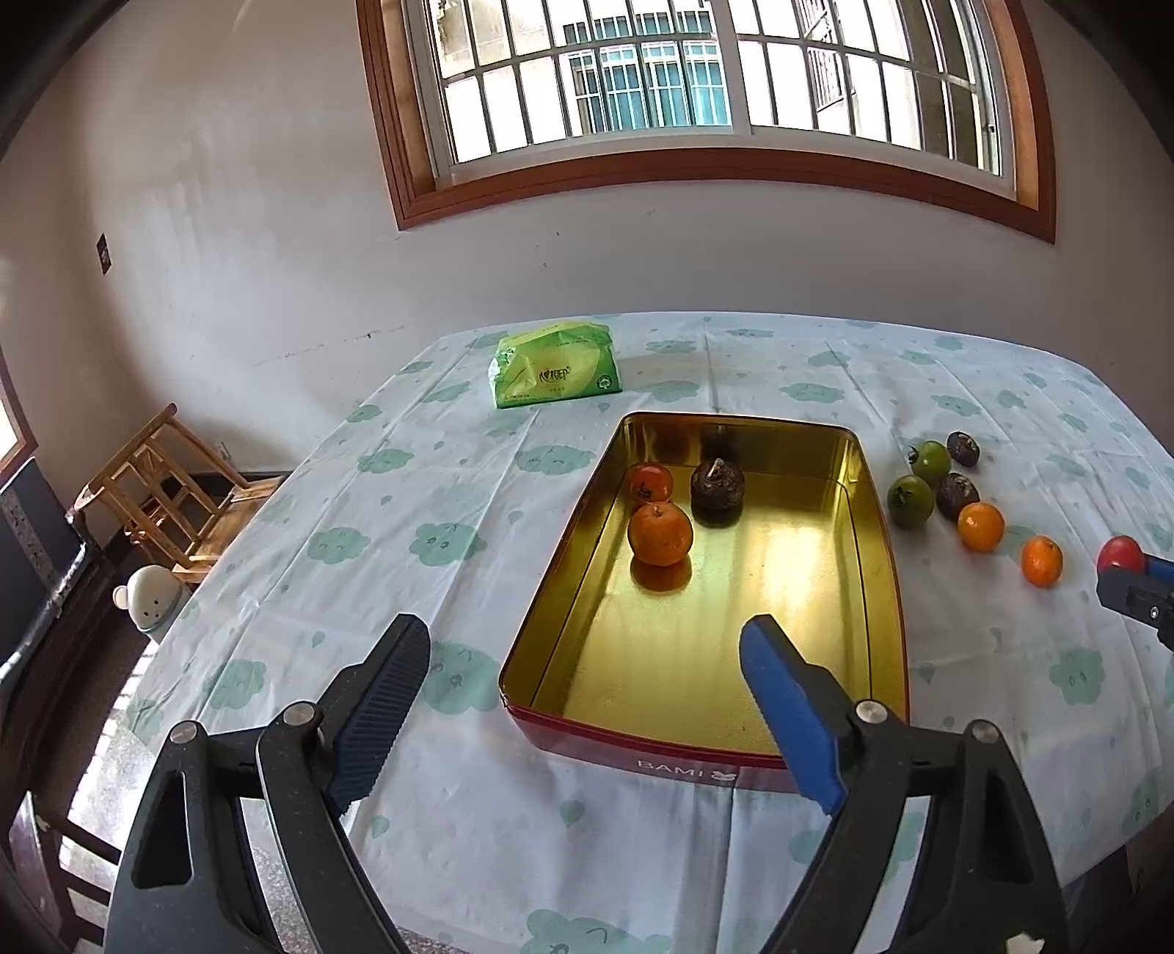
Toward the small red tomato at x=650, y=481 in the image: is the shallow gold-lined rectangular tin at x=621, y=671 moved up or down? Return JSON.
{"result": "up"}
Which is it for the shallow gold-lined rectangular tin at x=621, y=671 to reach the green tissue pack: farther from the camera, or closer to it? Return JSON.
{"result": "farther"}
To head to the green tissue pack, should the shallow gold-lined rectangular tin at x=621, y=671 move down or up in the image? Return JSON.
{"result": "up"}
